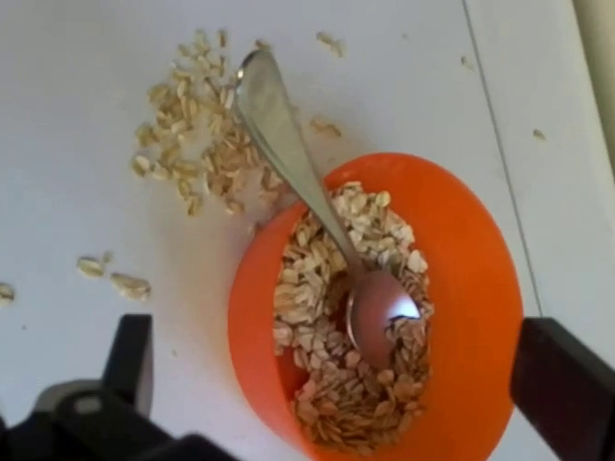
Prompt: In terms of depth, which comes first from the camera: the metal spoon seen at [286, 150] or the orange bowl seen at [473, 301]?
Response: the metal spoon

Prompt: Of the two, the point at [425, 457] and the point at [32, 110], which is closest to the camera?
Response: the point at [32, 110]

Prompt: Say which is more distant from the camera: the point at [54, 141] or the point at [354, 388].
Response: the point at [354, 388]

